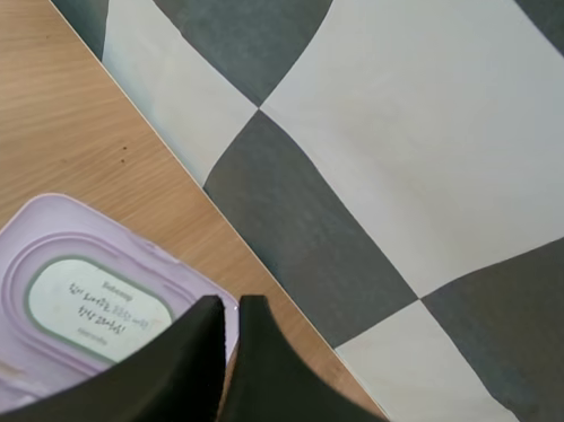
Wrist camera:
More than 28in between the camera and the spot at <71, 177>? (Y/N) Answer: N
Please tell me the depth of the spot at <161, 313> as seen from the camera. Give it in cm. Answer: 21.1cm
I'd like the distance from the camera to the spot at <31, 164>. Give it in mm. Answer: 296mm
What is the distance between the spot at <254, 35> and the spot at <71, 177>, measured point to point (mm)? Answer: 162mm
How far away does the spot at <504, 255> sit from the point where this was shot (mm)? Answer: 196mm
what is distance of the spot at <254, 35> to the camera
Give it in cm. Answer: 25.4cm
